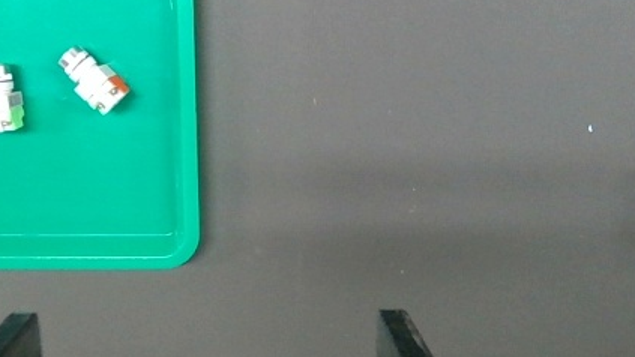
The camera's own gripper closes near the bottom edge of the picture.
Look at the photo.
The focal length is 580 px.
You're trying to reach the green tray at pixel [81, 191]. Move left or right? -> Left!
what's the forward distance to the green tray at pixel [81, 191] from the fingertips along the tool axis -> Roughly 413 millimetres.
